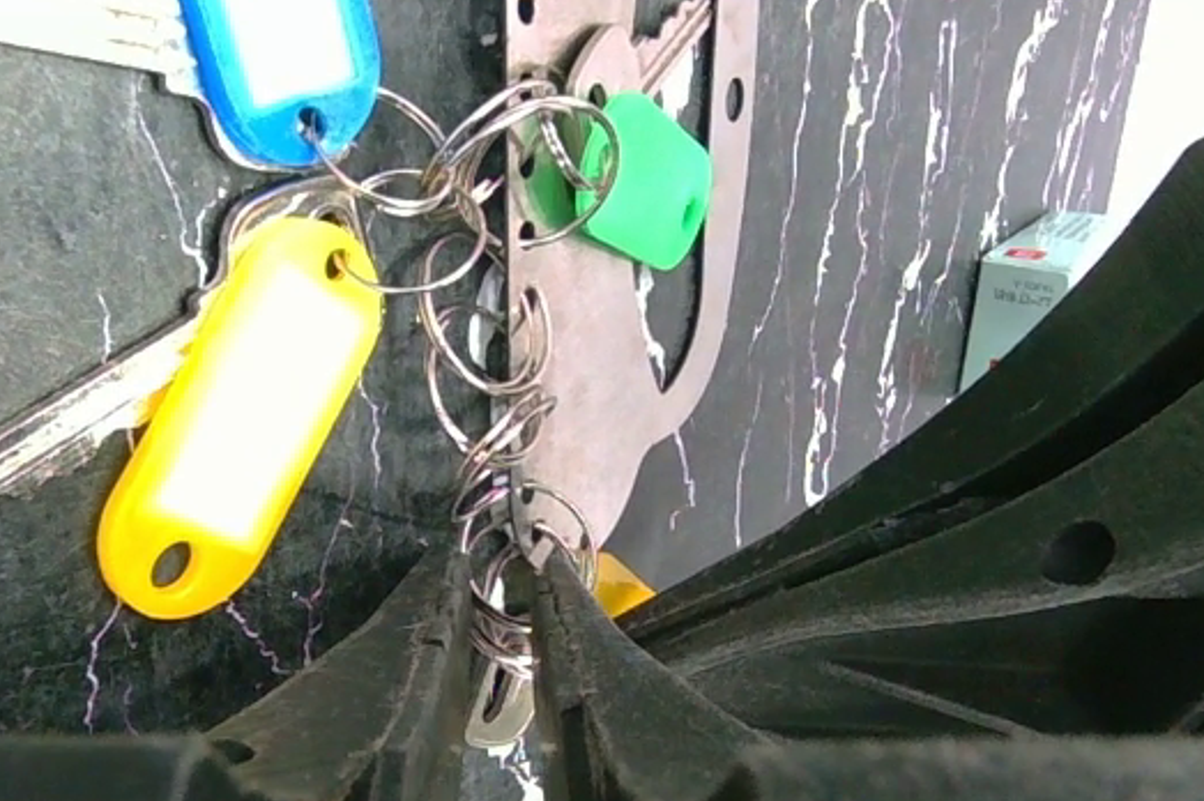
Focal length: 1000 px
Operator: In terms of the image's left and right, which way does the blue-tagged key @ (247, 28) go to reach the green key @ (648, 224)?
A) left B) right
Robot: B)
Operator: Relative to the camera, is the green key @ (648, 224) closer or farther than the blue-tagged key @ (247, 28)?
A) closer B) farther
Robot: B)
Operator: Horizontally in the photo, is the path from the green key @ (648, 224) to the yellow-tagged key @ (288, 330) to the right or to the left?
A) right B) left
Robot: B)
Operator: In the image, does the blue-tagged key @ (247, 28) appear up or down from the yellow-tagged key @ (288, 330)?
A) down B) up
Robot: B)
